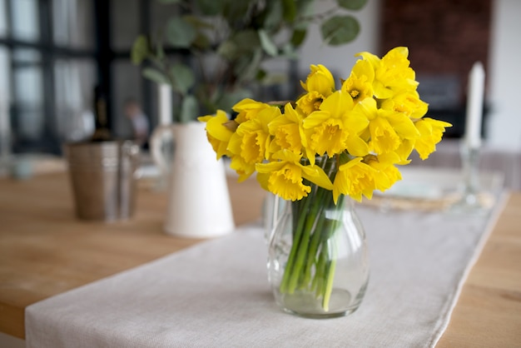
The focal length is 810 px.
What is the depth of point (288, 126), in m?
1.022
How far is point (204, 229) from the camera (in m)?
1.479
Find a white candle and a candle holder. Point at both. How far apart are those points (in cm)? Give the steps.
White candle: pixel (474, 106), depth ~ 166.9 cm
Candle holder: pixel (470, 183), depth ~ 169.8 cm
Offset across the image ~ 16.0 cm
Depth offset = 169.8 - 166.9 = 2.9 cm
Straight-line distance = sqrt(offset across the image**2 + depth offset**2) = sqrt(16.0**2 + 2.9**2) = 16.3 cm
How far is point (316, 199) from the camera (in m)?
1.086
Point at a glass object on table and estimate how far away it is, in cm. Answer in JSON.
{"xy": [319, 257], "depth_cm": 108.9}
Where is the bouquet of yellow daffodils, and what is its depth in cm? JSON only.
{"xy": [329, 141], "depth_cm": 101.9}
